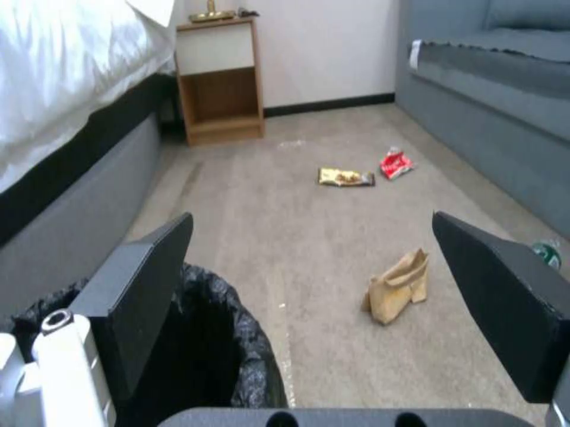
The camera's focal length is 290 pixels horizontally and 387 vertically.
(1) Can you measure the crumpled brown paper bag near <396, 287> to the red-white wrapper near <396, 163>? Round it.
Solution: ~0.59 m
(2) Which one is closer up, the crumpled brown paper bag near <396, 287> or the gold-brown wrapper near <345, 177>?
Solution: The nearer one is the crumpled brown paper bag.
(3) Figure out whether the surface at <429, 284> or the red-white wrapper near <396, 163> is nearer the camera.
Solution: The nearer one is the surface at <429, 284>.
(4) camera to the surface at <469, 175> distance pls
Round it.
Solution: It's 1.02 m away.
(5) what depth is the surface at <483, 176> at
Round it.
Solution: About 1.00 m from the camera.
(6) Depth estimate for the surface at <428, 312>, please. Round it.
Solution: It's roughly 0.59 m from the lens.
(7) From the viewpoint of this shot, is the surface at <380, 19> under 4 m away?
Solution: yes
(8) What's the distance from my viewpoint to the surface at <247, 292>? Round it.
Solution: 0.69 m from the camera.
